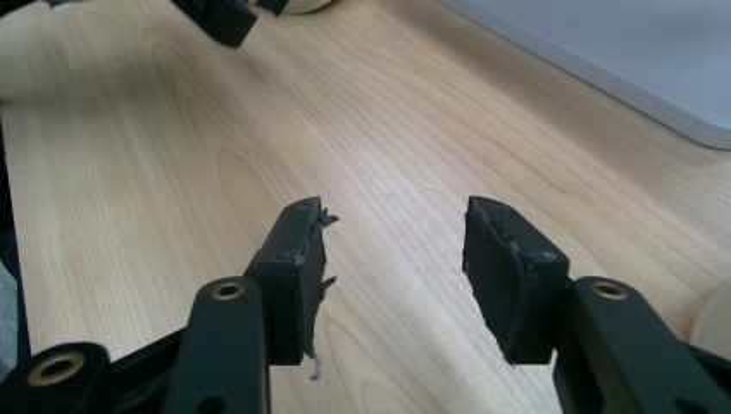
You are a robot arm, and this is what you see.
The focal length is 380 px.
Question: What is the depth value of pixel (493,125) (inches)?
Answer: 8.3 in

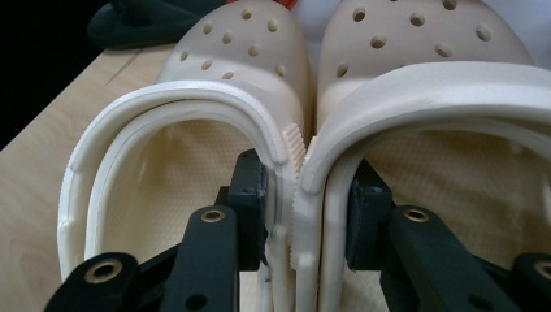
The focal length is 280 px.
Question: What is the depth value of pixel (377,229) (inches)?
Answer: 3.0 in

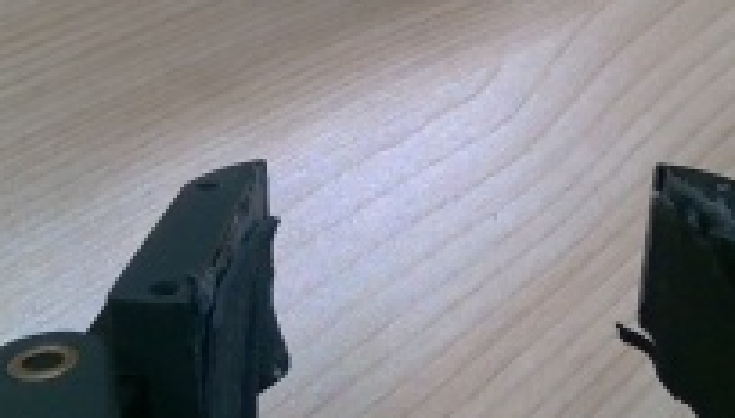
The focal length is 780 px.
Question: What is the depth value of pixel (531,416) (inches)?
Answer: 6.3 in

